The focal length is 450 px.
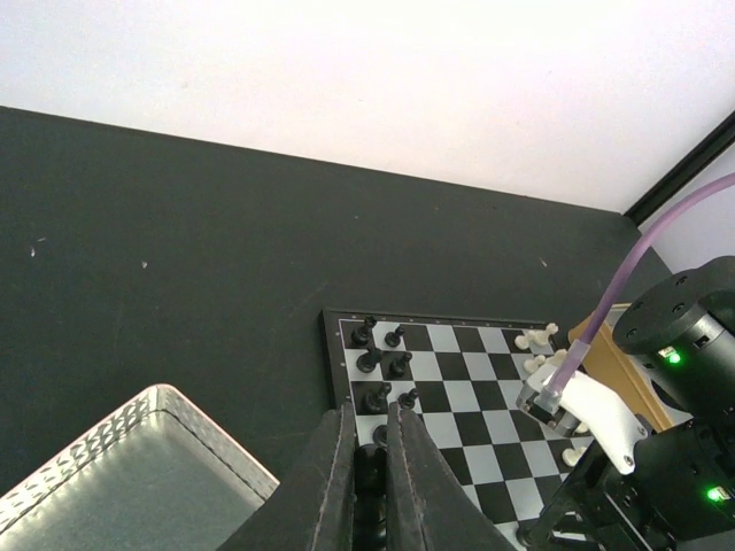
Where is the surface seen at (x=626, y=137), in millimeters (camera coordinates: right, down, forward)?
(426, -234, 741)

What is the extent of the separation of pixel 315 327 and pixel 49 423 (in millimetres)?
217

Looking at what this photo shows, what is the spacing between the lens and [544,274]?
63.0 centimetres

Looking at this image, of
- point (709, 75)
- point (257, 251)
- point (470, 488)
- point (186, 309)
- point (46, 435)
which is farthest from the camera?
point (709, 75)

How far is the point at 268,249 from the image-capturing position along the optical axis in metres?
0.472

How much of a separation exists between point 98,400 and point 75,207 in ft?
0.652

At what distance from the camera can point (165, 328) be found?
0.376m

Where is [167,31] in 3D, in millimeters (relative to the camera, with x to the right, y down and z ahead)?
(-214, -260, 470)

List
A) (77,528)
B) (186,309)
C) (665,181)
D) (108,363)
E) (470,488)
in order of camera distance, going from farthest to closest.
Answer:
1. (665,181)
2. (186,309)
3. (470,488)
4. (108,363)
5. (77,528)

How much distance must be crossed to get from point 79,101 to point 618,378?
685mm

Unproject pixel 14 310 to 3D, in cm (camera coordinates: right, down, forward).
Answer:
(-27.2, 2.5, 34.1)

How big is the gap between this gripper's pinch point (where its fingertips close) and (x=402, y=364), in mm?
318

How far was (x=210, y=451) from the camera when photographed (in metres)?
0.327

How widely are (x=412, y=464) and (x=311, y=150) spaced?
60.7 centimetres

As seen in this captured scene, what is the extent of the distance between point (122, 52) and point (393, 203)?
1.155ft

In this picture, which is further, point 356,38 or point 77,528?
point 356,38

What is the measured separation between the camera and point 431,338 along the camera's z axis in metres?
0.459

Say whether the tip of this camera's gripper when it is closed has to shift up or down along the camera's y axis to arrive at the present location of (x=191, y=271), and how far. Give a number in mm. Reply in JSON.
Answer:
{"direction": "up", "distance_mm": 40}

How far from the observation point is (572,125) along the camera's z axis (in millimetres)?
697

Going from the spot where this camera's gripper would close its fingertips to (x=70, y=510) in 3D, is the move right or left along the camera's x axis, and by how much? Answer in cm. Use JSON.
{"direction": "left", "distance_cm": 18.6}

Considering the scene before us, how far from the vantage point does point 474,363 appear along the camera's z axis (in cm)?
45.8

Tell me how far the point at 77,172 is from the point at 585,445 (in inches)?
22.54

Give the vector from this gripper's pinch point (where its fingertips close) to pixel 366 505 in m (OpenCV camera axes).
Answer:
(-0.001, 0.011, -0.009)

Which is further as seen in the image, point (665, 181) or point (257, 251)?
point (665, 181)

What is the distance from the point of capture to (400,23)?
0.515m

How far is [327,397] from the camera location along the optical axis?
1.286 feet

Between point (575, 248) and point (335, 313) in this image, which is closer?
point (335, 313)
